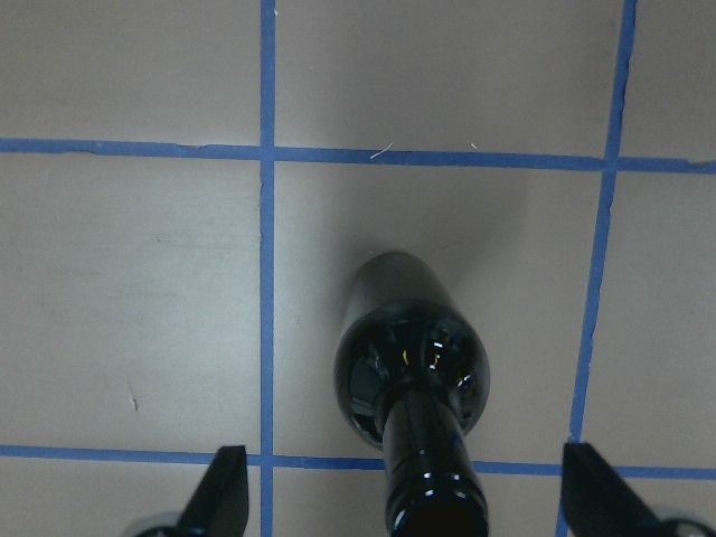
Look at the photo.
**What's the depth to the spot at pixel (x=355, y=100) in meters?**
approx. 0.355 m

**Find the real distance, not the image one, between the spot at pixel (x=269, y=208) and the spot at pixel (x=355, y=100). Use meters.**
approx. 0.097 m

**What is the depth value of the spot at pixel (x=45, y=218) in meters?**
approx. 0.373 m

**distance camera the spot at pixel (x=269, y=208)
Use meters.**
approx. 0.370 m

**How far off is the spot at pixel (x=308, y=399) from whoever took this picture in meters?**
approx. 0.400 m

